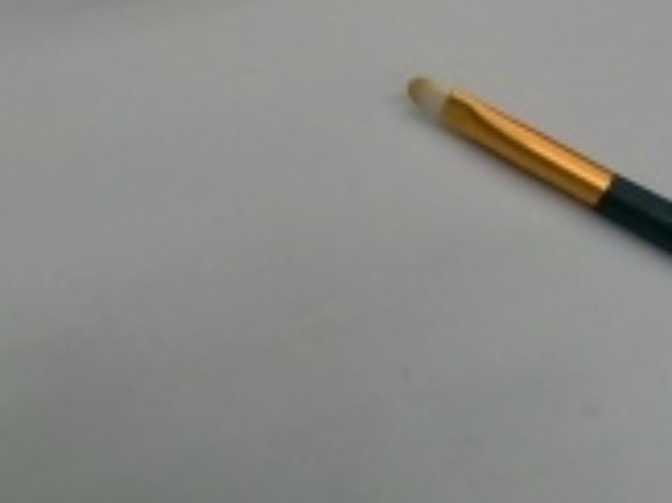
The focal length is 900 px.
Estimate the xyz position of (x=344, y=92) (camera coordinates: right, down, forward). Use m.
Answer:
(0.001, -0.033, 0.189)

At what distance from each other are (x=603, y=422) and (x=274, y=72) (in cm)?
9.4

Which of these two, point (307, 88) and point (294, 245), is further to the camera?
point (307, 88)

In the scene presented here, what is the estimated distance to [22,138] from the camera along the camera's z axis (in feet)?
0.556

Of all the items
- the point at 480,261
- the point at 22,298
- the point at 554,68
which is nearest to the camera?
the point at 22,298

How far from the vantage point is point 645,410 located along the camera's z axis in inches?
6.35

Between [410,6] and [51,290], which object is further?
[410,6]

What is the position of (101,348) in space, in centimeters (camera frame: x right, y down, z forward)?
(-4.0, 1.6, 14.9)

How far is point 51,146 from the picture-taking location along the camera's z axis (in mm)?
169

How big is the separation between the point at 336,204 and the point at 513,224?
0.034 meters

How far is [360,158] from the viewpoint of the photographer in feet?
0.592

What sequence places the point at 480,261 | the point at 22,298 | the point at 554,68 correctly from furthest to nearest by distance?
the point at 554,68, the point at 480,261, the point at 22,298

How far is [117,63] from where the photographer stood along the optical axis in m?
0.184

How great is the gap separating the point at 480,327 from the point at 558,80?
0.066 meters

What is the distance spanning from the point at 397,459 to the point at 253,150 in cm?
6.7

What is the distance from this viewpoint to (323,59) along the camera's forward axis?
194 millimetres

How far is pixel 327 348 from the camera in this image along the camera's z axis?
0.157m

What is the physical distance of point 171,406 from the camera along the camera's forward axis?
145 mm

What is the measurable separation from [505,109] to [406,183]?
0.031 m

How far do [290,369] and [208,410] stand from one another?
0.016 m

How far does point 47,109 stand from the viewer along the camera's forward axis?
0.174 meters

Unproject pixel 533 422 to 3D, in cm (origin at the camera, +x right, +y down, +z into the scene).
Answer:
(3.3, 2.9, 15.6)

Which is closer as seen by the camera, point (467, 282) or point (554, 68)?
point (467, 282)
